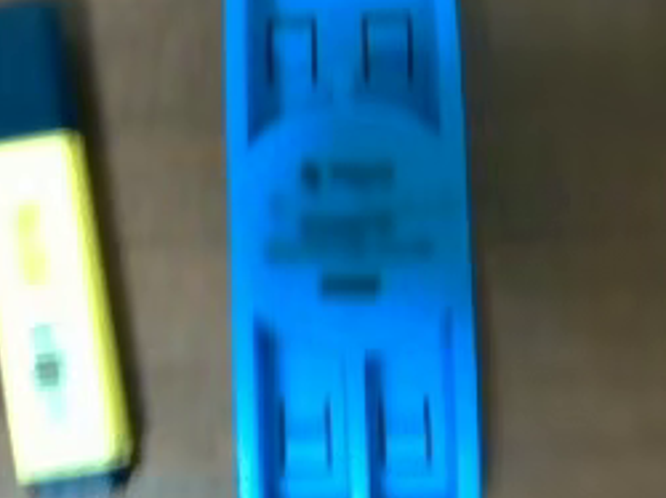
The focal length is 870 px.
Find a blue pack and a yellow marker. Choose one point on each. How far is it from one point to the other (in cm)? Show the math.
Blue pack: pixel (347, 147), depth ~ 18.2 cm
Yellow marker: pixel (57, 352), depth ~ 19.2 cm
Offset in the image plane ~ 7.8 cm
Depth offset = 19.2 - 18.2 = 1.0 cm
Straight-line distance = sqrt(offset in the image plane**2 + depth offset**2) = sqrt(7.8**2 + 1.0**2) = 7.9 cm
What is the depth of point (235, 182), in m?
0.183
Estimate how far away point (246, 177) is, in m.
0.183
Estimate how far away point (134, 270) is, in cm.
21.0
